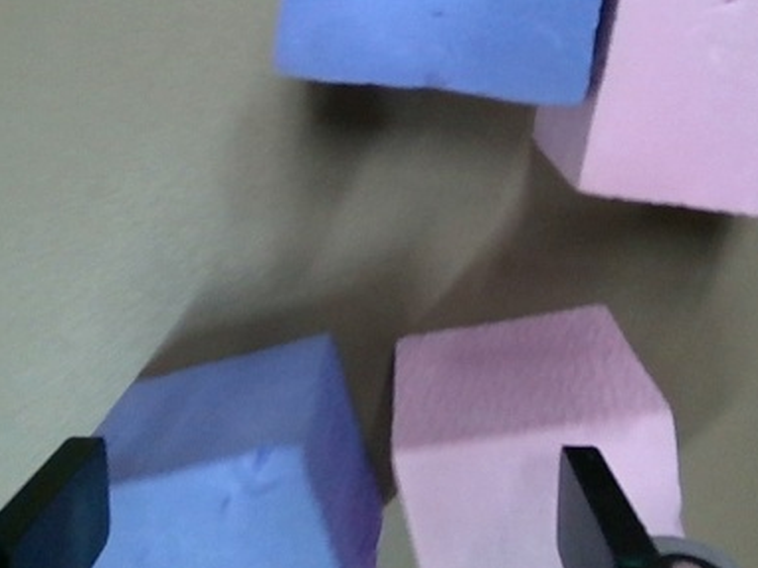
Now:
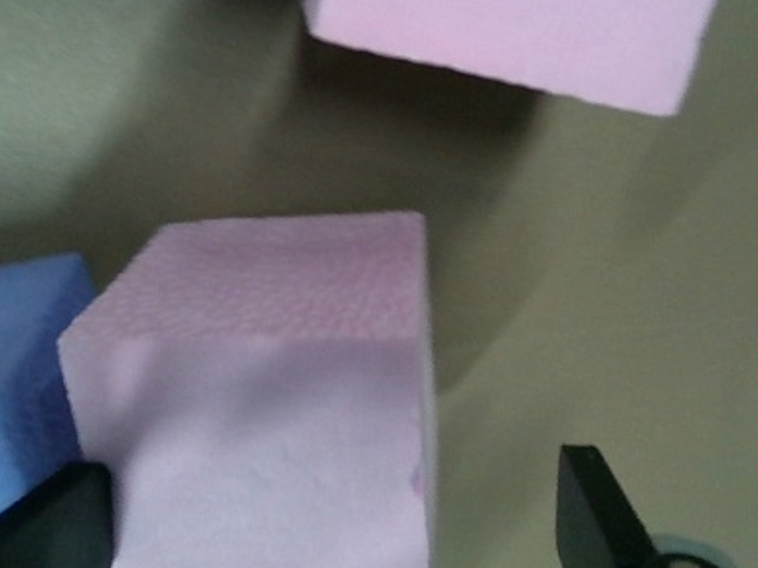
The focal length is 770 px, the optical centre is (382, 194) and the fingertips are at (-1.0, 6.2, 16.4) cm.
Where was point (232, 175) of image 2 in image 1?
[475, 283]
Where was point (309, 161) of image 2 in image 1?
[539, 269]
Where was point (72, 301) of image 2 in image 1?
[332, 372]
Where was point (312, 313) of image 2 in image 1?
[576, 408]
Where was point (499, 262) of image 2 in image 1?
[707, 348]
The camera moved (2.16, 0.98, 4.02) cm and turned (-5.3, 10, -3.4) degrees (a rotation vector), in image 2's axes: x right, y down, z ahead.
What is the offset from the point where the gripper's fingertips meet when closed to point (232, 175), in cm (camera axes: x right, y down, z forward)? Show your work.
Match in image 1: (475, 283)
Lens distortion: small
Without the rotation = (475, 283) rotated by (5.3, -10, 3.4) degrees = (337, 212)
Shift in x = 337 - 232 = 105 px
Pixels from centre = 337 - 382 = -45 px
Depth = (focal length * move right - pixels from centre * move ahead) / shift = (770 * 2.16 - (-45) * 4.02) / 105 = (1663.2 - (-180.9)) / 105 = 1844.1 / 105 = 17.6 cm
Right of the camera = (x - centre x) * depth / focal length = (232 - 382) * 17.6 / 770 = -3.4 cm
Down from the camera = (y - centre y) * depth / focal length = (175 - 194) * 17.6 / 770 = -0.4 cm
From the fingertips = (right, down, depth) - fingertips = (-3.4, -0.4, 17.6) - (-1.0, 6.2, 16.4) = (-2.4, -6.6, 1.2) cm
Between the fingers? no
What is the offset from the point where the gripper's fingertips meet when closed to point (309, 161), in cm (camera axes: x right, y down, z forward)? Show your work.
Match in image 1: (539, 269)
Lens distortion: small
Without the rotation = (539, 269) rotated by (5.3, -10, 3.4) degrees = (400, 202)
Shift in x = 400 - 309 = 91 px
Pixels from centre = 400 - 382 = 18 px
Depth = (focal length * move right - pixels from centre * move ahead) / shift = (770 * 2.16 - 18 * 4.02) / 91 = (1663.2 - 72.36) / 91 = 1590.84 / 91 = 17.5 cm
Right of the camera = (x - centre x) * depth / focal length = (309 - 382) * 17.5 / 770 = -1.7 cm
Down from the camera = (y - centre y) * depth / focal length = (161 - 194) * 17.5 / 770 = -0.8 cm
From the fingertips = (right, down, depth) - fingertips = (-1.7, -0.8, 17.5) - (-1.0, 6.2, 16.4) = (-0.7, -7.0, 1.1) cm
Between the fingers? no
